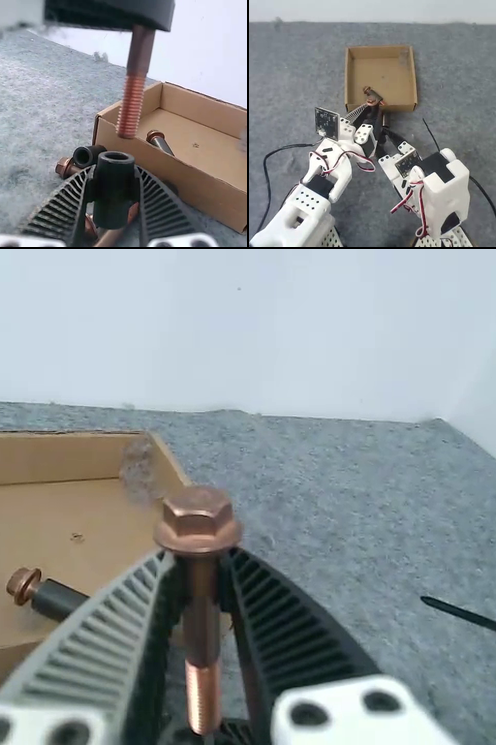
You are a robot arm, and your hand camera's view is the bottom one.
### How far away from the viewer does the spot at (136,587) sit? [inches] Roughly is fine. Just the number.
4

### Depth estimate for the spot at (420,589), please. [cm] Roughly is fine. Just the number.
38

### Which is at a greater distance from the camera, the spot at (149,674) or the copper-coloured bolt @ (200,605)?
copper-coloured bolt @ (200,605)

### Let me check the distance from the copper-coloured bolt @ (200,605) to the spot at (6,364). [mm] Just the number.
347

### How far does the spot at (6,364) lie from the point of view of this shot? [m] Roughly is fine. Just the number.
0.38

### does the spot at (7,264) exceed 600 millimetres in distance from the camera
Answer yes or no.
No

